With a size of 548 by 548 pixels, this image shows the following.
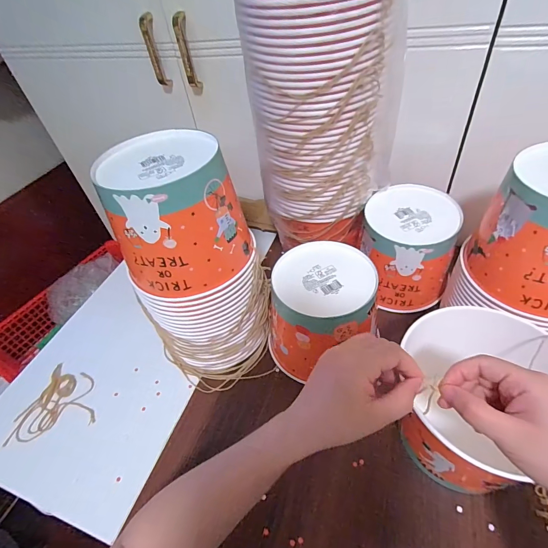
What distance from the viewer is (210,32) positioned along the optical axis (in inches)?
23.62

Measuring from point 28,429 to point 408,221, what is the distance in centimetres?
60.3

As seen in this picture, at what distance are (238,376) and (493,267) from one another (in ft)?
1.170

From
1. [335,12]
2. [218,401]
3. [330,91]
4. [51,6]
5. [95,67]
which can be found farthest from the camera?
[95,67]

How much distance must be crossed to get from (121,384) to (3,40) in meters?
0.886

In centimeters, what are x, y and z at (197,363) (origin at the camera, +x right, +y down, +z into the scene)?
(-11.2, 13.1, 48.8)

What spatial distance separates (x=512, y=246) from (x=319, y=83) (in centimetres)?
26.9

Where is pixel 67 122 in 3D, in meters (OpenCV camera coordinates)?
(-0.617, -0.452, 0.995)

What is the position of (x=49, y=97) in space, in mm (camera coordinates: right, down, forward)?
(-624, -492, 929)

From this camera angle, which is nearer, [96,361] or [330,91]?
[330,91]

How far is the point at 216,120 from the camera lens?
64.4 centimetres

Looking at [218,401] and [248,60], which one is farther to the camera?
[218,401]

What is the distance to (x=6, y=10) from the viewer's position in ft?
2.602

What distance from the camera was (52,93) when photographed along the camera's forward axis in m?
0.935

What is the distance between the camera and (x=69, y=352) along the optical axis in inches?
21.19

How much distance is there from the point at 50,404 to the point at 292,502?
364 mm

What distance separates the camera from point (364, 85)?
375mm

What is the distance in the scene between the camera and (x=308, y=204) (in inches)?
18.88

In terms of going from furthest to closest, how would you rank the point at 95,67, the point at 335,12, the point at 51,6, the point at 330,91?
the point at 95,67 → the point at 51,6 → the point at 330,91 → the point at 335,12

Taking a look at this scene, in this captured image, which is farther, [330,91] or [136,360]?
[136,360]

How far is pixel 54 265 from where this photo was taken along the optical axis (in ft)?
3.542

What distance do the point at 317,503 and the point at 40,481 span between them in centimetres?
34.1

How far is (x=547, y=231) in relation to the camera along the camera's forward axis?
1.052 feet
